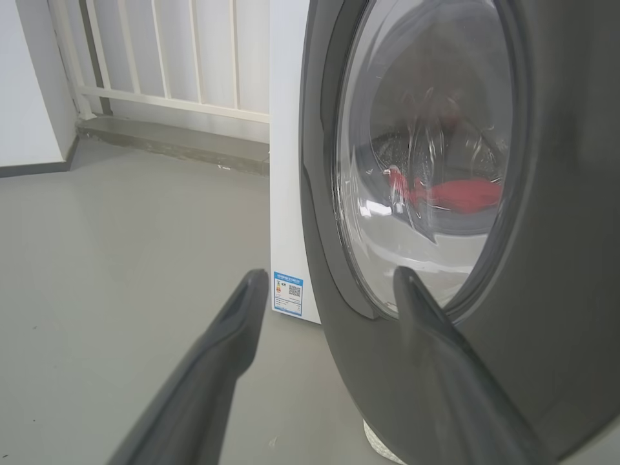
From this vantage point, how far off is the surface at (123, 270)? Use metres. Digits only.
0.88
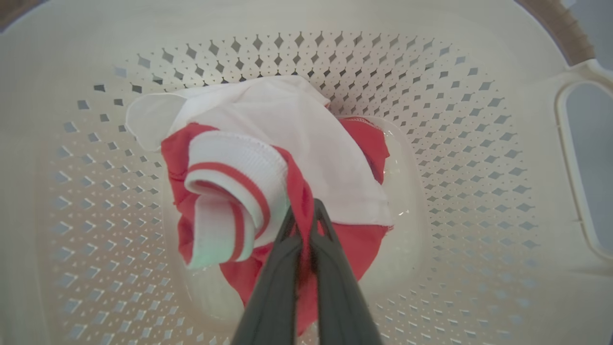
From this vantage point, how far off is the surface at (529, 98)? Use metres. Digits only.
0.12
